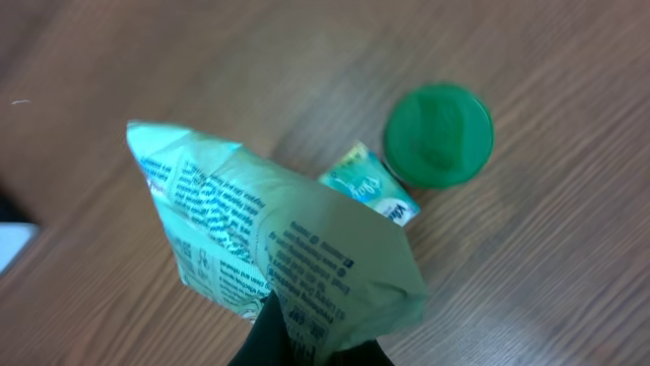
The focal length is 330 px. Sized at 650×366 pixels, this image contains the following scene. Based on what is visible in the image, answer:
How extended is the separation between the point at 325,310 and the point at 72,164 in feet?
1.21

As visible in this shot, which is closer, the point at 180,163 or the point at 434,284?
the point at 180,163

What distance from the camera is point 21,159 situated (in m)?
0.34

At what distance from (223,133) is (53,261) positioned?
0.732 feet

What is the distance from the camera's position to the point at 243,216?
0.09 metres

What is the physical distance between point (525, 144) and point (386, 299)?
0.889 feet

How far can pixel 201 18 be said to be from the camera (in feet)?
1.03

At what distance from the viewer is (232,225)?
0.288 feet

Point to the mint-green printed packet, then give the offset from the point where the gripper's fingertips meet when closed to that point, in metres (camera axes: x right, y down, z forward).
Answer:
(274, 244), offset (-0.011, -0.020, -0.017)

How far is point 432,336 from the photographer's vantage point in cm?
28.9

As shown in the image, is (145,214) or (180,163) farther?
(145,214)

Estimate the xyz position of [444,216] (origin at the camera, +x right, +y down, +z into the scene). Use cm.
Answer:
(10.7, 3.0, 28.8)

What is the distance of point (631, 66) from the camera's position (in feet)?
0.89

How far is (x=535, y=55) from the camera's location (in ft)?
0.92

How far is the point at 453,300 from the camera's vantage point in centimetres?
28.7

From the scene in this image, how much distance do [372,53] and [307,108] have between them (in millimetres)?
76

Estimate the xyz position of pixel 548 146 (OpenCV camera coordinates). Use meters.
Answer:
(0.193, -0.029, 0.277)

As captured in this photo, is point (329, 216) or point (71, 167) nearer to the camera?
point (329, 216)
